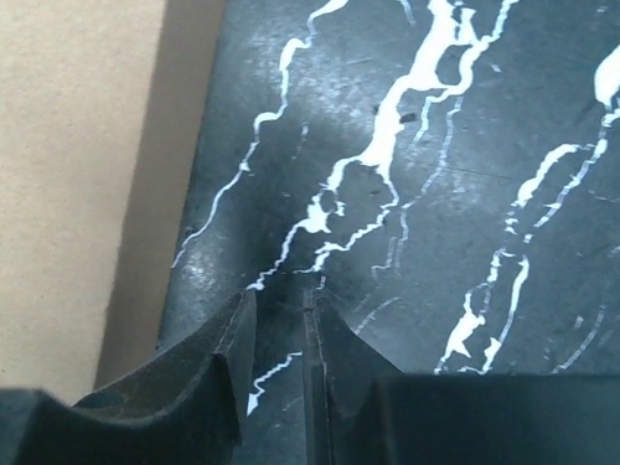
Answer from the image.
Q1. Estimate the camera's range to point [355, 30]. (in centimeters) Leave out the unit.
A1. 17

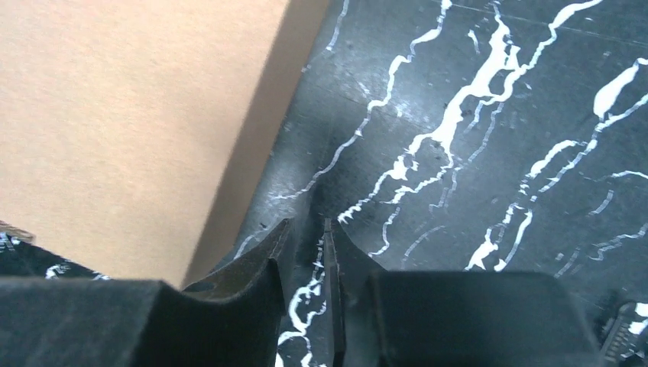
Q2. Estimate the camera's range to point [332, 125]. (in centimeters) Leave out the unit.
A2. 17

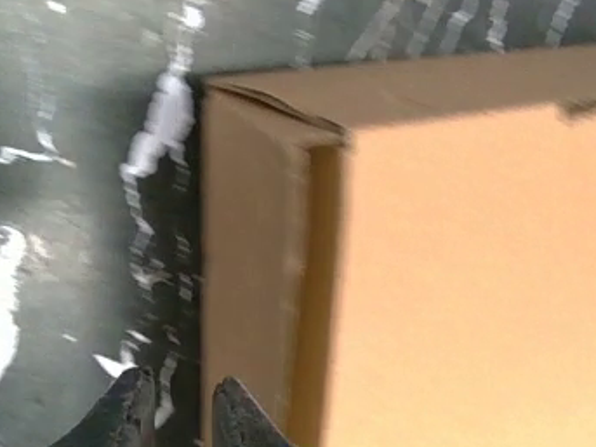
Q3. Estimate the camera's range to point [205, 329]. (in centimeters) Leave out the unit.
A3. 22

